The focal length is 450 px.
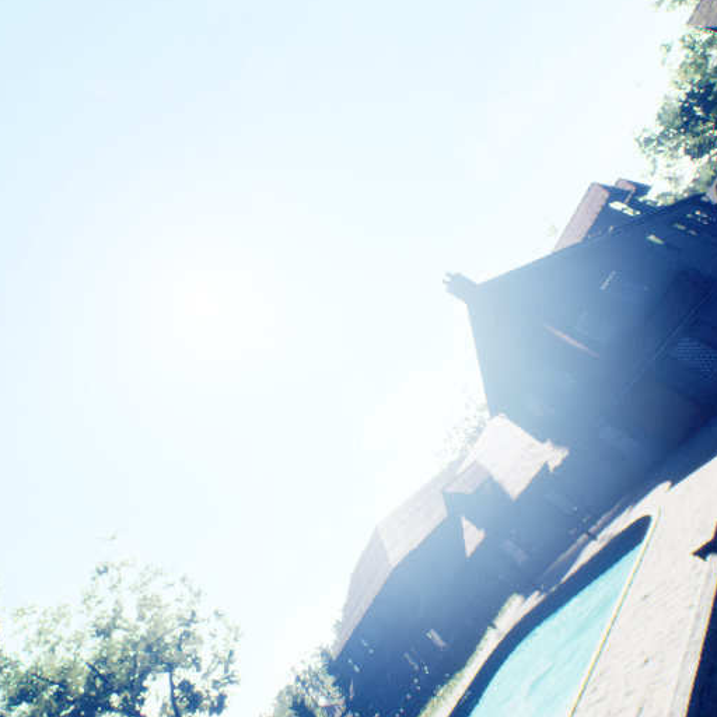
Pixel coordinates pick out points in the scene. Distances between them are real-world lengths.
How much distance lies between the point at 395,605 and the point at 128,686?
19974 mm

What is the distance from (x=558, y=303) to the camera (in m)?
21.1

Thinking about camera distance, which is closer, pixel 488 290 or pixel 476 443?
pixel 488 290

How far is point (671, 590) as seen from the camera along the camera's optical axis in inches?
373

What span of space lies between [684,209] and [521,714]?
93.9 ft

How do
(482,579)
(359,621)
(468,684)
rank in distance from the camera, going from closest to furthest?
(468,684) → (482,579) → (359,621)

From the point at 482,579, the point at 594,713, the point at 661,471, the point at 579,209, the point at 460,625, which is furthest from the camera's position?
the point at 482,579

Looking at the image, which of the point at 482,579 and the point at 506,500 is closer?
the point at 506,500

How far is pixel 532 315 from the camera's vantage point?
22017mm

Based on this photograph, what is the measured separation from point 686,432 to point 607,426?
324 centimetres

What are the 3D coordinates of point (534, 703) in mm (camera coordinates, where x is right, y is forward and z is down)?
(7874, 20687, 15547)

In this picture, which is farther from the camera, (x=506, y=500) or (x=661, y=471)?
(x=506, y=500)

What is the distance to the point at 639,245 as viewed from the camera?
18.4 meters

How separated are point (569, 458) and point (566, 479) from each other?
1257 mm

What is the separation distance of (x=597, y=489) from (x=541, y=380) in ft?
19.4

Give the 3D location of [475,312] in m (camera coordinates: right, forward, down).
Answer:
(6.10, 23.99, -2.40)

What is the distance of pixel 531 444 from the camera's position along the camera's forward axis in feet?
83.3

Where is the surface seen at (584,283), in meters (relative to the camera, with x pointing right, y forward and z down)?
(9.75, 20.09, -3.25)

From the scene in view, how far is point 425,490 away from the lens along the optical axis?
156 ft

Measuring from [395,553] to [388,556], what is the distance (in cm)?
64

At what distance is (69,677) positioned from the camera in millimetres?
28342

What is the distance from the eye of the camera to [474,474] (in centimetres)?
2983

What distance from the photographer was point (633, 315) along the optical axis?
63.2 feet
